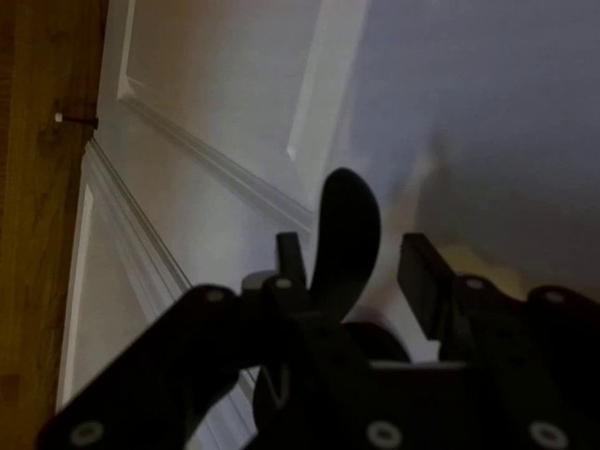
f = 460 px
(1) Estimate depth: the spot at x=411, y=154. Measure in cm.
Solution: 20.7 cm
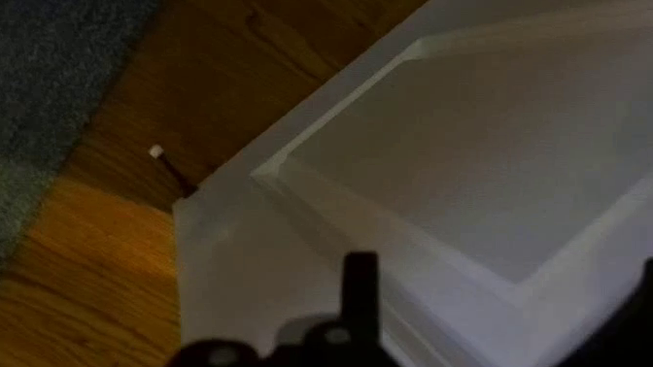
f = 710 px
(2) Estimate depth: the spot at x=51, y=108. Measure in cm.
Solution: 96.5 cm
